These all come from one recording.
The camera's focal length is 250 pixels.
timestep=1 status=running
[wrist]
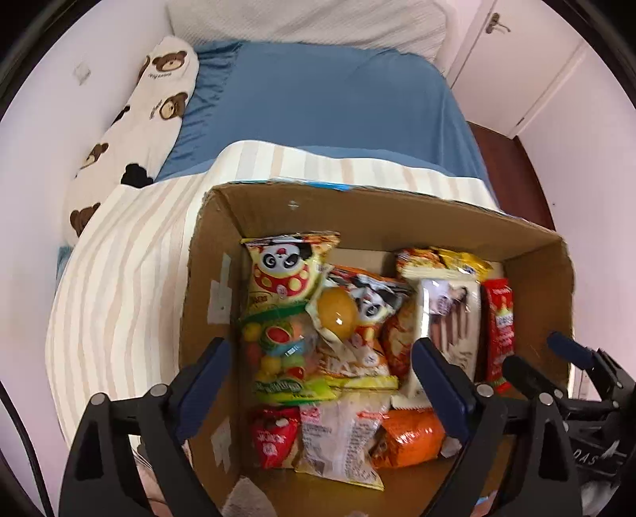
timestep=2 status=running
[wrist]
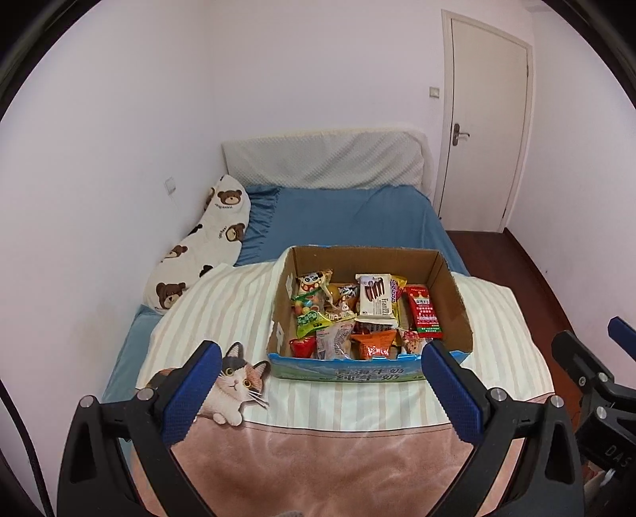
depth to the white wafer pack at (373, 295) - 19in
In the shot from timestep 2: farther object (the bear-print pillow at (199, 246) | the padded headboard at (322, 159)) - the padded headboard
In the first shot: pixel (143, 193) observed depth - 11in
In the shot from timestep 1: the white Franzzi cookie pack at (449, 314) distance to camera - 7in
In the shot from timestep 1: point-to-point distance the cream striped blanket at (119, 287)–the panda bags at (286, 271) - 8in
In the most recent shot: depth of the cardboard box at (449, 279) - 18in
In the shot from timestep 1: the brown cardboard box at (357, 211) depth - 6in
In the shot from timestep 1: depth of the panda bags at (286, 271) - 8in
